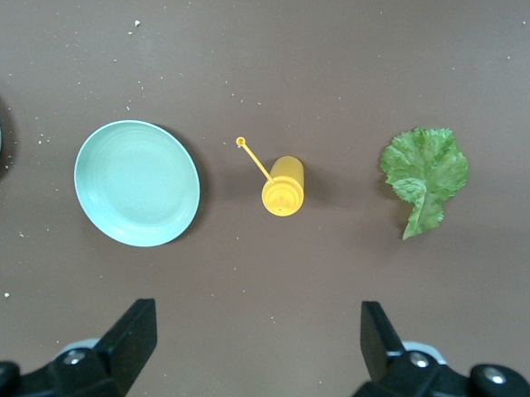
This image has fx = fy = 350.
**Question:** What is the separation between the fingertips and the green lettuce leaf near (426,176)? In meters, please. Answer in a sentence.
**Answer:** I'd put it at 0.414 meters.

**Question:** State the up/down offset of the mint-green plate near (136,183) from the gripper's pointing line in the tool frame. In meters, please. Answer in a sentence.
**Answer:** Offset is 0.012 meters up.

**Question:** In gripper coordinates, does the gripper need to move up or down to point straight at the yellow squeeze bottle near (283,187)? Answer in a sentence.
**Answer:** Move up.

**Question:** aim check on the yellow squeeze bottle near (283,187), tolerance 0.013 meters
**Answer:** No

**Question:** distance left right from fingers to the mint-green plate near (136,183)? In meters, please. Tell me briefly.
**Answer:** About 0.219 meters to the left, I think.

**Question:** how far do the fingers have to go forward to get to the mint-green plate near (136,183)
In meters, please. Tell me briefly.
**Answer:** 0.392 meters or so.

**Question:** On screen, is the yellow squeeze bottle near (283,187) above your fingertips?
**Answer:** Yes.

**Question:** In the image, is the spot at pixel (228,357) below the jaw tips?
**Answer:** Yes.

